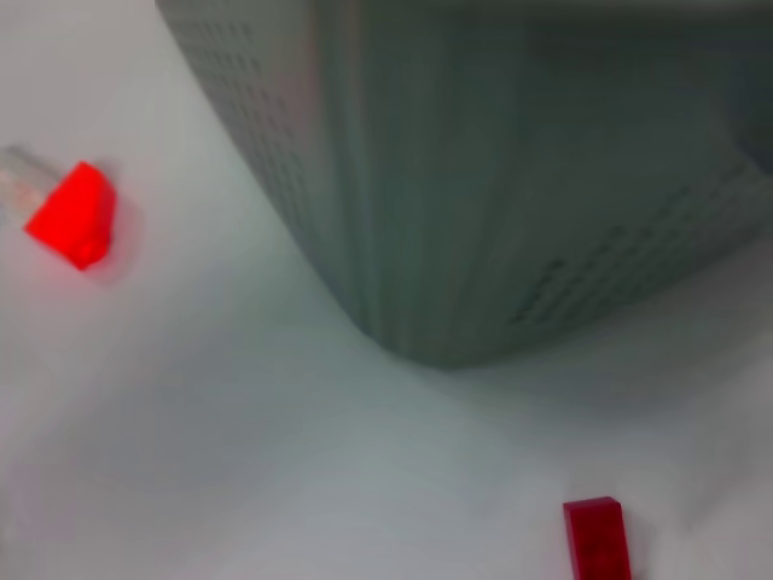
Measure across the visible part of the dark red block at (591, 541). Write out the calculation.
Physical size ~ 1.7 cm
Endpoints: (569, 545), (625, 536)
Apparent size = sqrt((625 - 569)**2 + (545 - 536)**2) = 57 px
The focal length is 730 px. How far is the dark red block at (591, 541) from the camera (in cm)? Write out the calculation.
Distance from the camera = focal length * physical size / apparent size = 730 * 1.7 / 57 = 21.8 cm
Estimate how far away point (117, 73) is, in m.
0.29
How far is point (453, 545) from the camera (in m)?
0.23
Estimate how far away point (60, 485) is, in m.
0.23
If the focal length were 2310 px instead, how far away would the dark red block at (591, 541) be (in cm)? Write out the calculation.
Distance from the camera = focal length * physical size / apparent size = 2310 * 1.7 / 57 = 68.9 cm
